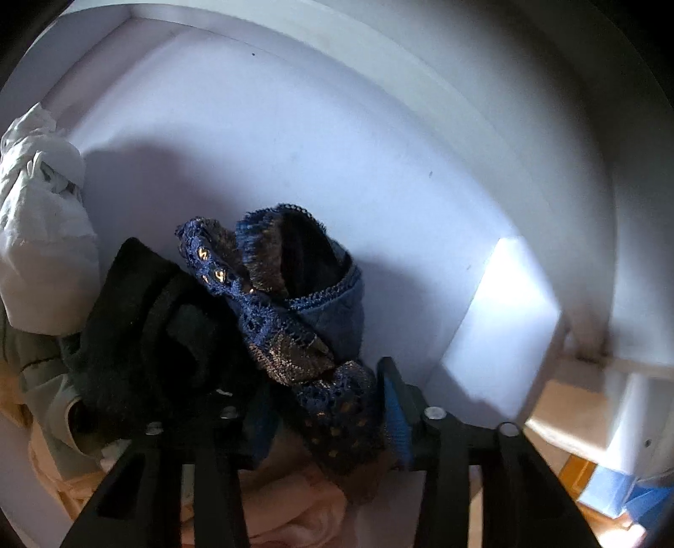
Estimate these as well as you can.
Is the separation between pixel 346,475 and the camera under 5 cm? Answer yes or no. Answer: no
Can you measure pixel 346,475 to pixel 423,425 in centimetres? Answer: 5.4 cm
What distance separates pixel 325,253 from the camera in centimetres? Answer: 8.8 cm
